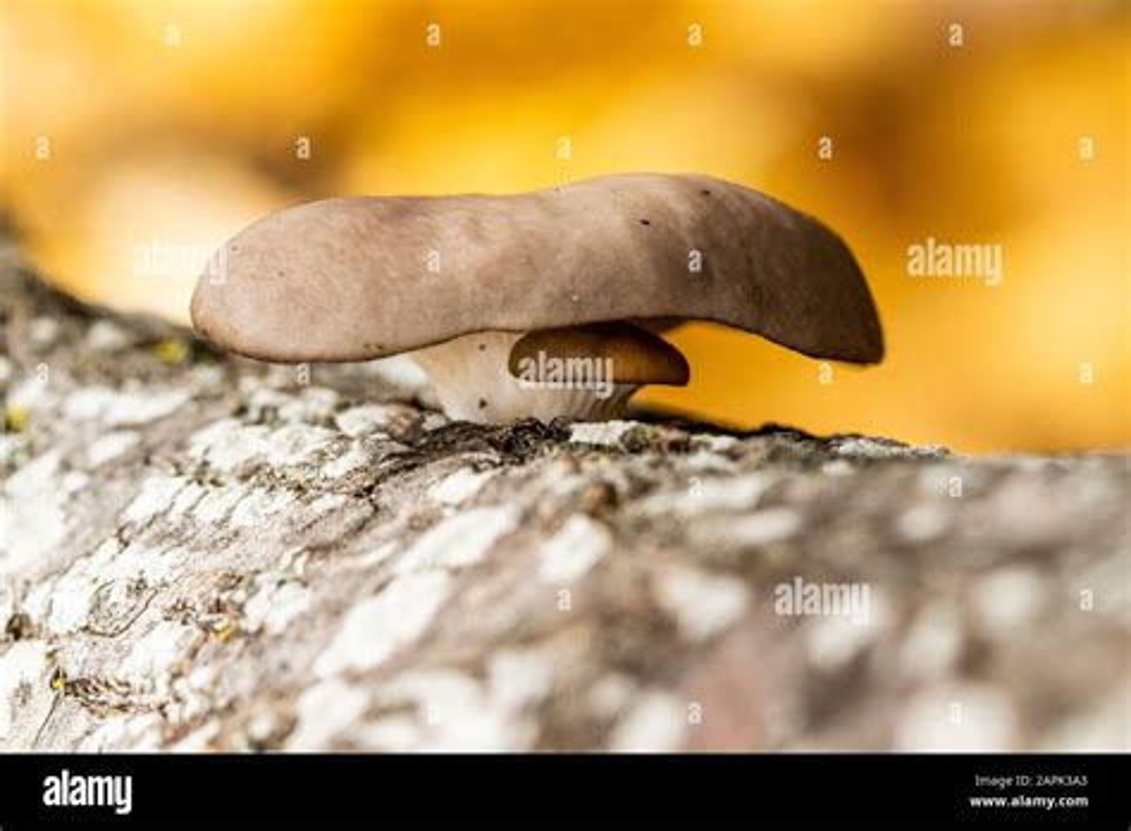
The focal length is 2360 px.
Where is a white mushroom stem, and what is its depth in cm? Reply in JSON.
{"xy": [507, 392], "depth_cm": 29.6}
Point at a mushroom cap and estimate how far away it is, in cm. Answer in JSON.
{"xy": [535, 271], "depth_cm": 27.0}
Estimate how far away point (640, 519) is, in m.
0.243
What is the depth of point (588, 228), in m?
0.274
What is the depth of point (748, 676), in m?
0.226
